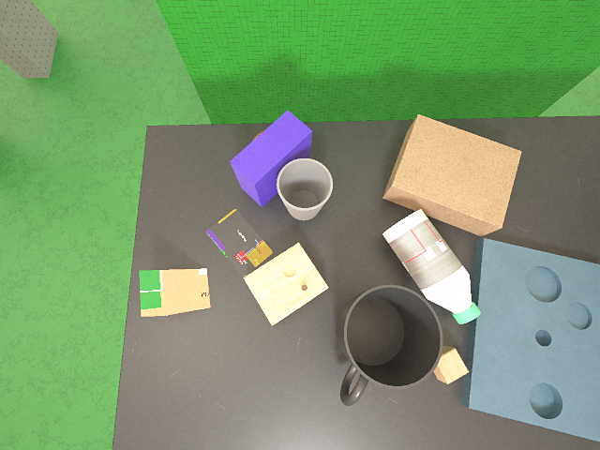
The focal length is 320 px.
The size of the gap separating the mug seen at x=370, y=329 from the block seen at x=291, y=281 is 3 centimetres.
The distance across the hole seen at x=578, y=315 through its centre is 3 centimetres.
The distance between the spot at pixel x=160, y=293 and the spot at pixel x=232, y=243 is 11 centimetres.
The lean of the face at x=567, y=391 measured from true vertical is 90°.
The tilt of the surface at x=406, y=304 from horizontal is 88°.
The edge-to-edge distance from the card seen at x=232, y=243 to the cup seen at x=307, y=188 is 5 centimetres.
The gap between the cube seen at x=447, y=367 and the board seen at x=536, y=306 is 1 centimetre.
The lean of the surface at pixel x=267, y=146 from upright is 90°.
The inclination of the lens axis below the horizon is 75°.
